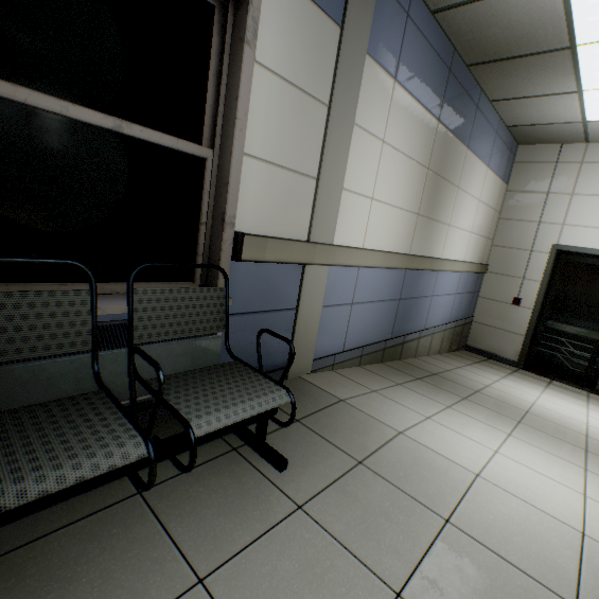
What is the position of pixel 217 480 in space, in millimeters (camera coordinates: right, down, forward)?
(-385, 864, 1645)

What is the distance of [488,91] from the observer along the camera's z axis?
418 centimetres

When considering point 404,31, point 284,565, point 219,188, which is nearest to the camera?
point 284,565

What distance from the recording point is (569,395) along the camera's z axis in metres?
4.73

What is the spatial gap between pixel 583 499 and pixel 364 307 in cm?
213

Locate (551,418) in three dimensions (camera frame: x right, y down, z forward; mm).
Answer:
(2634, 1234, 3438)

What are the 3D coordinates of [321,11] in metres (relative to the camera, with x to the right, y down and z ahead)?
(0.15, -1.85, 2.15)

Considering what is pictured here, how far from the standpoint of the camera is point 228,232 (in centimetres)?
206

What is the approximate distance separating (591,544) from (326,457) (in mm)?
1315

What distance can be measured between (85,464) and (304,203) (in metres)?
2.00

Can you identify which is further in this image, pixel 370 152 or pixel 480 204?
pixel 480 204

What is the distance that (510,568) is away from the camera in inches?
54.7

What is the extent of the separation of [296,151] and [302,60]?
1.75ft

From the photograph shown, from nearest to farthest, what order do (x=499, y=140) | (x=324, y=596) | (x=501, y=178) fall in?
(x=324, y=596) < (x=499, y=140) < (x=501, y=178)

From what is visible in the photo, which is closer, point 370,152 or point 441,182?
point 370,152

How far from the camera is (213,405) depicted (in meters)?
1.42

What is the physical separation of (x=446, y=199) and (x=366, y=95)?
7.03ft

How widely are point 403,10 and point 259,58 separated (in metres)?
1.67

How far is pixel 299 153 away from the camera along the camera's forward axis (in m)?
2.33

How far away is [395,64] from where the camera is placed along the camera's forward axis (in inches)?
111

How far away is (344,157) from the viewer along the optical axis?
261 centimetres

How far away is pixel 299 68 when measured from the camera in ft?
7.04

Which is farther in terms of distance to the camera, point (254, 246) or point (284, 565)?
point (254, 246)
